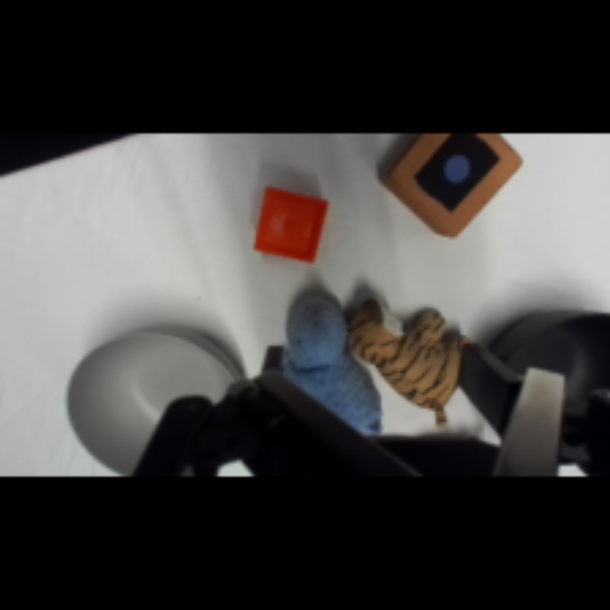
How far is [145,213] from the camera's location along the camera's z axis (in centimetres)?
33.1

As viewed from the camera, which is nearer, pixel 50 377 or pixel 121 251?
pixel 121 251

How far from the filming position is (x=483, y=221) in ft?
1.117

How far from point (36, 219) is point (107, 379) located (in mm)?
178

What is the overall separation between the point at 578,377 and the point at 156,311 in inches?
19.31

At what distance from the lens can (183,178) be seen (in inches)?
12.69

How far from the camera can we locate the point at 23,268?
34.4cm

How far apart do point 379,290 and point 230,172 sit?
19.5cm

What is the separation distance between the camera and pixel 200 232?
1.106 feet

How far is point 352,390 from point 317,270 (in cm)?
12.9

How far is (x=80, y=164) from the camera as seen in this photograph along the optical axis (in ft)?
1.039

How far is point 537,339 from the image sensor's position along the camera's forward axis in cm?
37.3

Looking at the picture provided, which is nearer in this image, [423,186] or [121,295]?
[423,186]

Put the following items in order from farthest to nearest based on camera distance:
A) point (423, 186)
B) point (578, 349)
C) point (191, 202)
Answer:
point (578, 349) > point (191, 202) > point (423, 186)

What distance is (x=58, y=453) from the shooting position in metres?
0.409

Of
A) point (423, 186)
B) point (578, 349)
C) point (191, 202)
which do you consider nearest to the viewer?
point (423, 186)

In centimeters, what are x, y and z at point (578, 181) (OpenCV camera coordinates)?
(27.4, -12.9, 33.2)

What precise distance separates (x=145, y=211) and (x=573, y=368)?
50.6 cm

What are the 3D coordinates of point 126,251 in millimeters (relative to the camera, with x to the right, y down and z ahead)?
(-186, -59, 341)

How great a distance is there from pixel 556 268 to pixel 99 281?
0.490 meters

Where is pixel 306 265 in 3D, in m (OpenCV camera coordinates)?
(0.000, -0.046, 0.349)

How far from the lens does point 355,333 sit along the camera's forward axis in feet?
1.061

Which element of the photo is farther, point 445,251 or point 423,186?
point 445,251
